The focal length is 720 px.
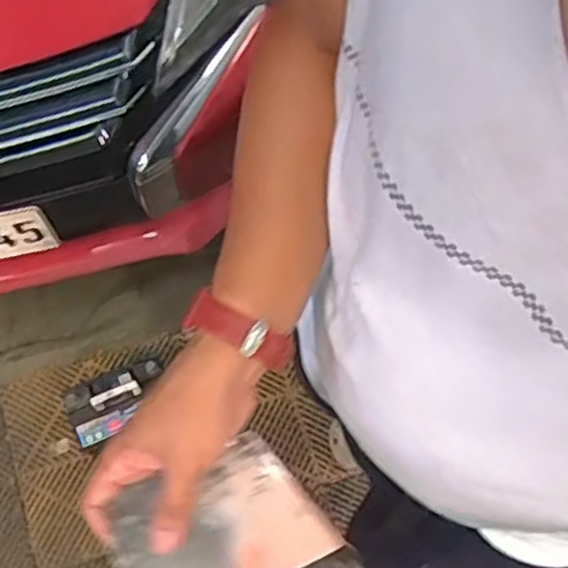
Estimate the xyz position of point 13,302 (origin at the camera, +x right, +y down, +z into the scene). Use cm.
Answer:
(-59.2, 4.0, 153.8)

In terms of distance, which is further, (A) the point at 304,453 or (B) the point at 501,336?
(A) the point at 304,453

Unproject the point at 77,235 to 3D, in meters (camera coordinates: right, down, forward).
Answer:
(-0.359, -0.084, 1.235)

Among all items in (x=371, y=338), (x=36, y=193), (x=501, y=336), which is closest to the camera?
(x=501, y=336)

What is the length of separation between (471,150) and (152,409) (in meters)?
0.268

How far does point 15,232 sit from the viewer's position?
1114mm

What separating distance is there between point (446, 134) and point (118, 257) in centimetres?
109.8

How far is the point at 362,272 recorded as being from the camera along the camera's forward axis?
427mm

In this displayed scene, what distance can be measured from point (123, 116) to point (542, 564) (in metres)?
0.759

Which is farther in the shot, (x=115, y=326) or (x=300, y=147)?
(x=115, y=326)

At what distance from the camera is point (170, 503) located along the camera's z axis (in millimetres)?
461

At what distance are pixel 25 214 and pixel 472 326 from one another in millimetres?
888

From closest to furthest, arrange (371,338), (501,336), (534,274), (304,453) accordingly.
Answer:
(534,274)
(501,336)
(371,338)
(304,453)

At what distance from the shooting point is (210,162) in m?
1.220

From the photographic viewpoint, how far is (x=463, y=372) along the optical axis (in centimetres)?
37.5

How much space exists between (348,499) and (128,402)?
0.489 m

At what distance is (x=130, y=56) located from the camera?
0.956 m

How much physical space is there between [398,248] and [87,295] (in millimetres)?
1302

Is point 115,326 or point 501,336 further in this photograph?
point 115,326

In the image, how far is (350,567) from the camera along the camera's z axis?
0.466 m

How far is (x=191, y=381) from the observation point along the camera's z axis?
451 millimetres

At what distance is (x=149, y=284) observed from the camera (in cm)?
160.5

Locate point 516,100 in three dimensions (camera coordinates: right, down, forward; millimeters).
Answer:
(80, -63, 262)
